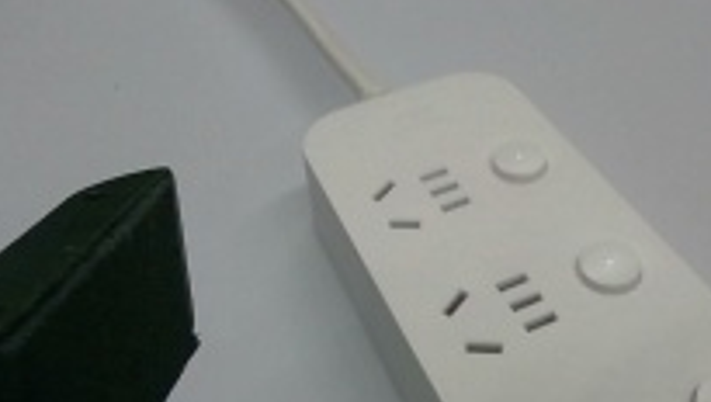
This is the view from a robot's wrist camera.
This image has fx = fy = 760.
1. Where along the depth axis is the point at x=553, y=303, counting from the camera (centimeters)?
Its depth is about 16.6 cm.
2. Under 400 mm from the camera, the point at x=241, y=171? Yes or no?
yes
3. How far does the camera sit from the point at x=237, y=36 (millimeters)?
Estimated at 326 mm.
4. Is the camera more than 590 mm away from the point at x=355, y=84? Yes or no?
no
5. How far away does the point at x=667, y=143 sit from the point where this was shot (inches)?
The point at x=667, y=143 sits about 9.6 in away.
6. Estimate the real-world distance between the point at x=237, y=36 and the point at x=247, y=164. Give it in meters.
roughly 0.085 m
